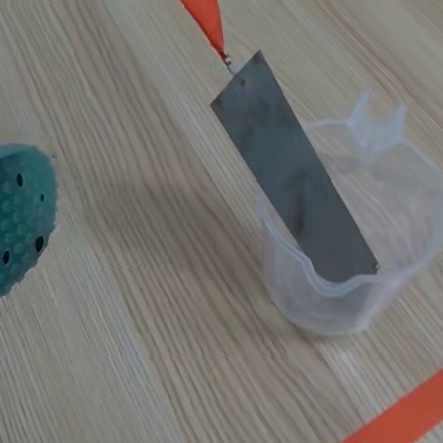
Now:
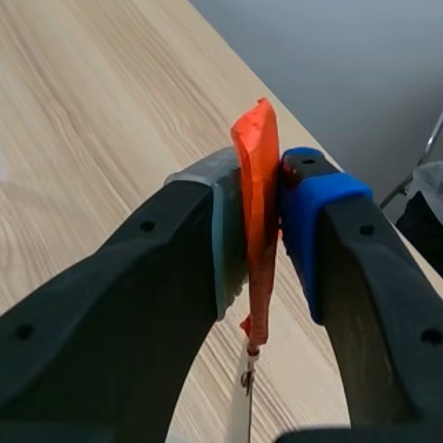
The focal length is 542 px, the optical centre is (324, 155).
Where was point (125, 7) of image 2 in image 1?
out of view
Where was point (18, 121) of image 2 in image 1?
[352, 89]
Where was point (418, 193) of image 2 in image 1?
out of view
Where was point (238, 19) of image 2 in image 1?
out of view
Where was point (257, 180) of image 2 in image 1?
moved
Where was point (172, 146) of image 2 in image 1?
out of view
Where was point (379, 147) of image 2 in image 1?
out of view
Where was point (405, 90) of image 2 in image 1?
out of view
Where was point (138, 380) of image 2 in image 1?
on the gripper
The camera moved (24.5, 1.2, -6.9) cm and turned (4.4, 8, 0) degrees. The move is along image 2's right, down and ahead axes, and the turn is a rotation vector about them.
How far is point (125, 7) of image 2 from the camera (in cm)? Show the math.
In image 1: out of view, so can't triangulate
Estimated depth ≈ 65.5 cm
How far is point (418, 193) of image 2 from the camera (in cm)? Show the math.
In image 1: out of view, so can't triangulate
Estimated depth ≈ 81.3 cm
